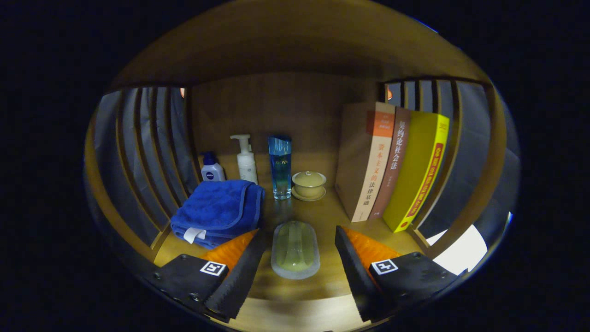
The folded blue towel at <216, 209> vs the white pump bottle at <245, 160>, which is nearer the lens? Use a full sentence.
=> Between the folded blue towel at <216, 209> and the white pump bottle at <245, 160>, the one more in the foreground is the folded blue towel.
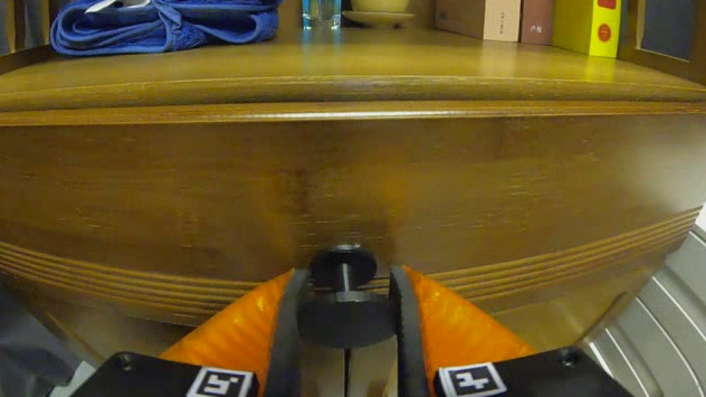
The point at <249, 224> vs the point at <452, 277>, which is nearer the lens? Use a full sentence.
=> Between the point at <249, 224> and the point at <452, 277>, the one more in the foreground is the point at <249, 224>.
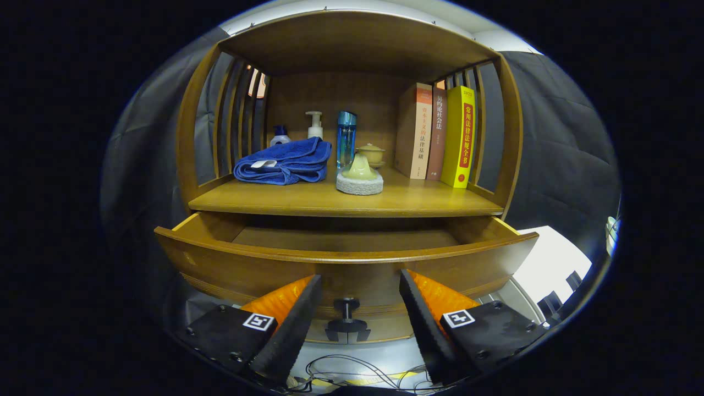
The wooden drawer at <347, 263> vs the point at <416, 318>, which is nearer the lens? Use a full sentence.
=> Between the wooden drawer at <347, 263> and the point at <416, 318>, the one more in the foreground is the point at <416, 318>.
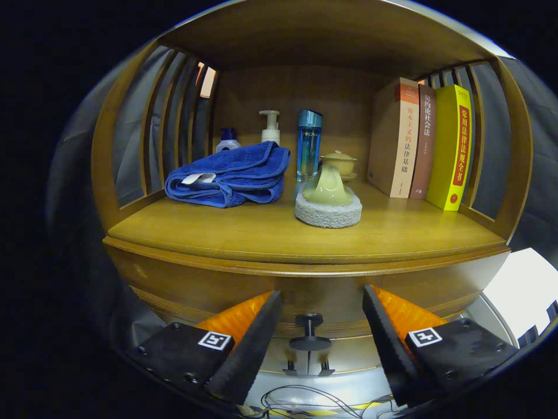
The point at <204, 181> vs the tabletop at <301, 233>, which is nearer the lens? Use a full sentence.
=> Between the point at <204, 181> and the tabletop at <301, 233>, the one more in the foreground is the tabletop at <301, 233>.
